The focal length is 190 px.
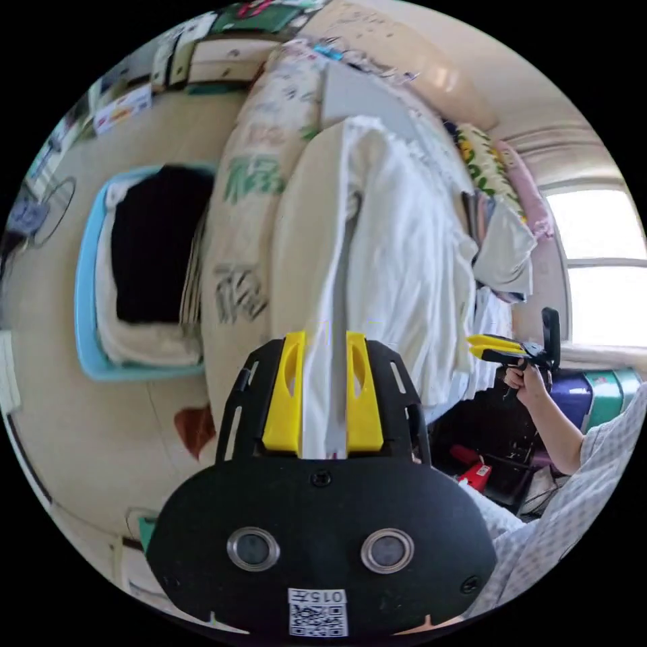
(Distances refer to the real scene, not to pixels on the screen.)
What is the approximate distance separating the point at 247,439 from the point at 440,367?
388 mm

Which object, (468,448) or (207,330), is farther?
(468,448)

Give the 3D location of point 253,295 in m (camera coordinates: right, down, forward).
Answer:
(-0.082, -0.039, 0.202)

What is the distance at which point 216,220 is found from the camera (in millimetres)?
193

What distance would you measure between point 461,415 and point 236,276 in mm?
1586

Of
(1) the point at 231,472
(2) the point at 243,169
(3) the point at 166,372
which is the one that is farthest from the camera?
(3) the point at 166,372

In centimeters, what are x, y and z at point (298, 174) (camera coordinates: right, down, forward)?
(-3.7, -20.0, 19.3)

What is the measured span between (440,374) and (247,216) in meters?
0.431

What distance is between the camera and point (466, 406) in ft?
3.530

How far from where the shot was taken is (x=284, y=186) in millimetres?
201

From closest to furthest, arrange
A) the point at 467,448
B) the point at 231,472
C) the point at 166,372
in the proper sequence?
the point at 231,472
the point at 166,372
the point at 467,448

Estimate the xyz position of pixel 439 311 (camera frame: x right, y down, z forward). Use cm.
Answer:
(22.4, -3.7, 33.7)

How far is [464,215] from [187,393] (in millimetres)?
1022

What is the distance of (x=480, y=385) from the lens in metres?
0.515

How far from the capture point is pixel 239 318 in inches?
7.80

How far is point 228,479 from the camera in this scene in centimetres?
4.3

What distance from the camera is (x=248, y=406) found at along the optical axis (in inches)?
2.82

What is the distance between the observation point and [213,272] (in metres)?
0.195

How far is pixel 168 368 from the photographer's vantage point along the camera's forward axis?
0.296 m

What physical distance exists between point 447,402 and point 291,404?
1.504 ft

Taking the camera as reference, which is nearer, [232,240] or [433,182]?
[232,240]

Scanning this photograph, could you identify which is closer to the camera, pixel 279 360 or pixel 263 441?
pixel 263 441

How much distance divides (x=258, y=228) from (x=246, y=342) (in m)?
0.136
